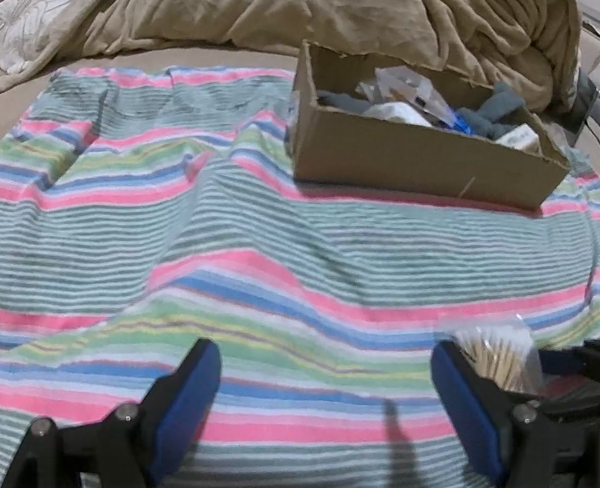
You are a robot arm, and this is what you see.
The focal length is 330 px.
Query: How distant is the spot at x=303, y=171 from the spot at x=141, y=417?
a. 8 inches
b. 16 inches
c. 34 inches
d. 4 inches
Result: a
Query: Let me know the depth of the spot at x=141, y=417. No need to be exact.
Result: 3 inches
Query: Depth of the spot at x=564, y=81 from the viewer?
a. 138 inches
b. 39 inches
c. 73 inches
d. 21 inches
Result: d
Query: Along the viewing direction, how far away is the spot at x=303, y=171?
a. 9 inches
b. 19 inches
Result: a
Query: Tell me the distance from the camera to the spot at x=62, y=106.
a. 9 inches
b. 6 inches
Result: a
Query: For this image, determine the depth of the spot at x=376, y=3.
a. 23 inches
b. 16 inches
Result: b
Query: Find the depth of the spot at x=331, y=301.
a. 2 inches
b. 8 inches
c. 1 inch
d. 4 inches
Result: b
